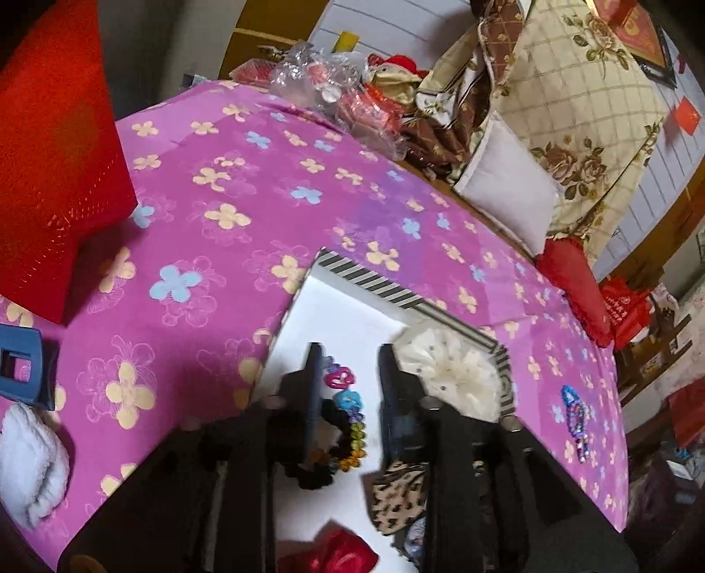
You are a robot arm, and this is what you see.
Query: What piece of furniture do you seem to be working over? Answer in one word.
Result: Bed
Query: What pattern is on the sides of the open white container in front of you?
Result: Black and white stripes
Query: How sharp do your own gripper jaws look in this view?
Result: Somewhat blurry
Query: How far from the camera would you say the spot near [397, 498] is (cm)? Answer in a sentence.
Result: The spot near [397, 498] sits about 13.8 cm away.
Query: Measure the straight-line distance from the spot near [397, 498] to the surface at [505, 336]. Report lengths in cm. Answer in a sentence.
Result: It comes to 28.7 cm.
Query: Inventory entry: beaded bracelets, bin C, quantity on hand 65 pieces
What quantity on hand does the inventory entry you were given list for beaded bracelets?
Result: The entry lists 65 pieces on hand.
